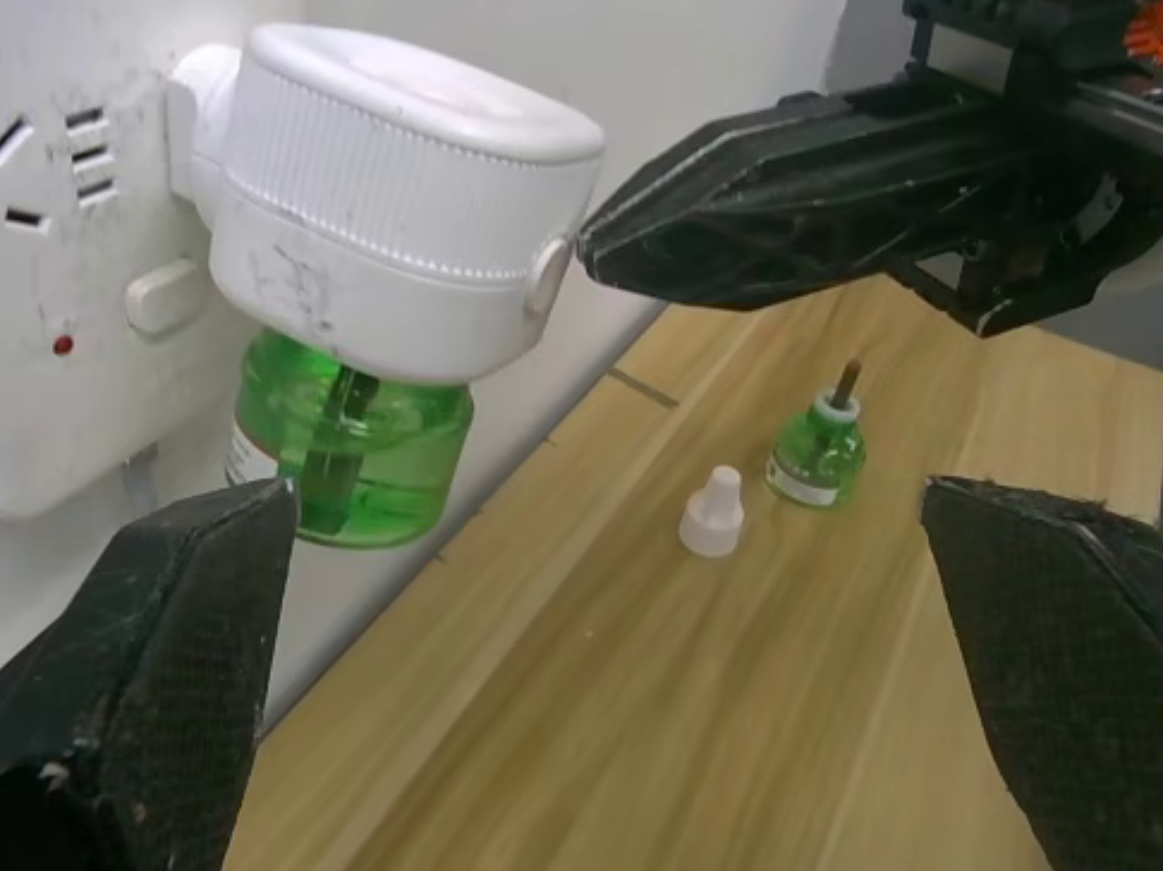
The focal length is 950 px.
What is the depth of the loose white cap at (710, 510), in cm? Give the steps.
True span ≈ 3.8 cm
Endpoints: (710, 474), (710, 556)
Span in the image = 556 - 474 = 82 px
Distance = focal length × true span / span in the image = 950 × 3.8 / 82 = 44.0 cm
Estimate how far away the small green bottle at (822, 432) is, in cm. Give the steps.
True span ≈ 4.1 cm
Endpoints: (802, 412), (861, 471)
Span in the image = √((861 - 802)² + (471 - 412)²) = 83 px
Distance = focal length × true span / span in the image = 950 × 4.1 / 83 = 46.9 cm
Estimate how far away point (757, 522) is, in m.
0.449
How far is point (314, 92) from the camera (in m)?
0.135
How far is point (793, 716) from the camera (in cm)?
36.7
